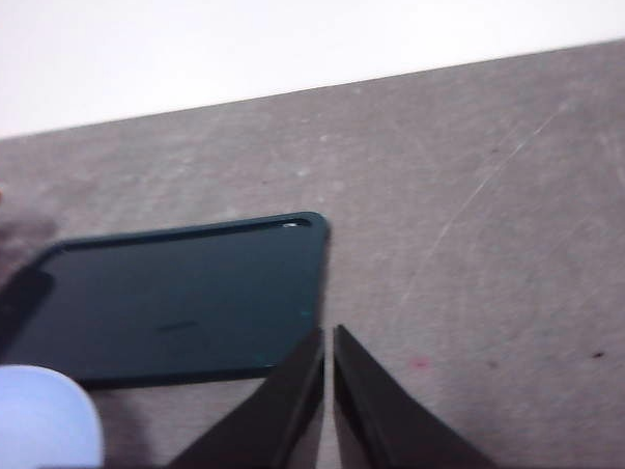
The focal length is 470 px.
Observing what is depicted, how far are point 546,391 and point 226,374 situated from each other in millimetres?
172

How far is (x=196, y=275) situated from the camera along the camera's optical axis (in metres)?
0.36

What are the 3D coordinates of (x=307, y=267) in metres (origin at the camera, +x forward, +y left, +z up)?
(0.344, 0.004, -0.024)

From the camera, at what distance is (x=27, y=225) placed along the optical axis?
0.50m

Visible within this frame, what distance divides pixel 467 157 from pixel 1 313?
1.378 feet

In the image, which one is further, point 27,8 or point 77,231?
point 27,8

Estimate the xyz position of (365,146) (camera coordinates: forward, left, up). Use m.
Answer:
(0.509, -0.058, 0.096)

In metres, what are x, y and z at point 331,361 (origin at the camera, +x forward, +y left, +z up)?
(0.267, -0.011, -0.072)

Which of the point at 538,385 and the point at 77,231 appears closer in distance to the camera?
the point at 538,385

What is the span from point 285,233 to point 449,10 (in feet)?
1.49

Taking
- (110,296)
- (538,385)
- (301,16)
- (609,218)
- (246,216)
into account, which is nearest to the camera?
(538,385)

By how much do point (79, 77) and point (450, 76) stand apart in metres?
0.57

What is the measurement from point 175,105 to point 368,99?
323 millimetres

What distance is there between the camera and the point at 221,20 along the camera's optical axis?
0.68 m

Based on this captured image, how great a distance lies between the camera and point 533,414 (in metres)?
0.22

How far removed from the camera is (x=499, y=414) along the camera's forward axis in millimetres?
225

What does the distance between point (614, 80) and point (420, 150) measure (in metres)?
0.26

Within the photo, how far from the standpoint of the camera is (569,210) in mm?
345

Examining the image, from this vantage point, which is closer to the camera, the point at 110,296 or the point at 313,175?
the point at 110,296

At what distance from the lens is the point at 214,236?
406 millimetres

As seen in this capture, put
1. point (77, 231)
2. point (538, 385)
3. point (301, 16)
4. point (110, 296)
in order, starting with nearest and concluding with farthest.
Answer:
point (538, 385) → point (110, 296) → point (77, 231) → point (301, 16)

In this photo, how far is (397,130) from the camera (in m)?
0.53

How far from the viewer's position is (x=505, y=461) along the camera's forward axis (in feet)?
0.68
